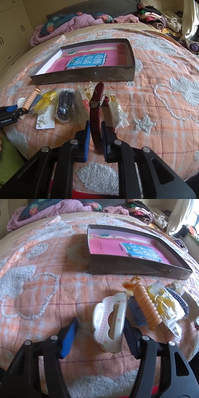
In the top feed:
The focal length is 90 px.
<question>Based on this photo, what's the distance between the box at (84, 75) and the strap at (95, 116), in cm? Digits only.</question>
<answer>13.1</answer>
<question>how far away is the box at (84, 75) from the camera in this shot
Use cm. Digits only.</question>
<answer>20.4</answer>
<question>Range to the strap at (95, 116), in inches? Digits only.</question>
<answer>3.9</answer>
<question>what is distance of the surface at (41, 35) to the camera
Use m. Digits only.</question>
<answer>1.062</answer>
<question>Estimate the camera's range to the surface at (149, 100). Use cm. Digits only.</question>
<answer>16.1</answer>
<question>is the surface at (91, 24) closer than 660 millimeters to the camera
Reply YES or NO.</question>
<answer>NO</answer>
